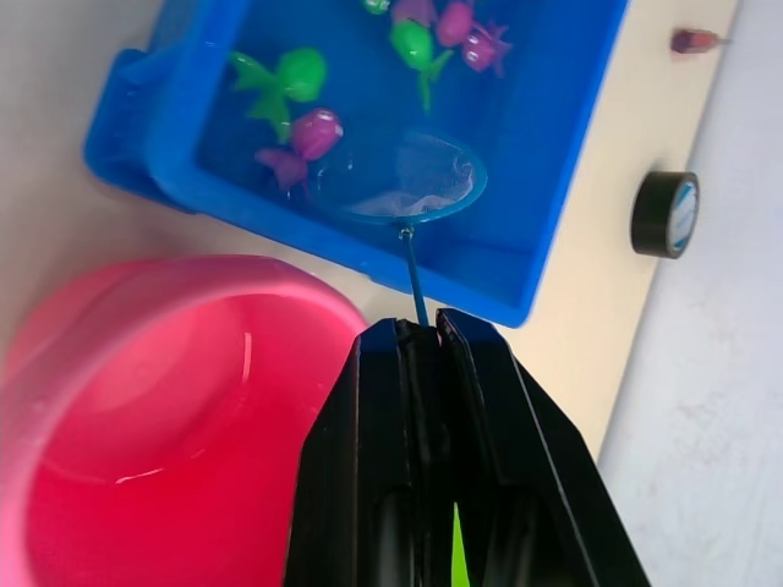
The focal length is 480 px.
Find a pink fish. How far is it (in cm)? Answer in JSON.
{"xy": [316, 131], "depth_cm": 18.3}
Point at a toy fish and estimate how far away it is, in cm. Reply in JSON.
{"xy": [297, 80], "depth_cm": 17.7}
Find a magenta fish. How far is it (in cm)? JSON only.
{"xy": [455, 23], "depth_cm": 22.7}
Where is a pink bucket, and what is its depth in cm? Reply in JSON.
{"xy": [166, 384], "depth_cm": 17.6}
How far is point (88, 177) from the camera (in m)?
0.153
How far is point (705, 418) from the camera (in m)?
0.545
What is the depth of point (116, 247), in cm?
16.2
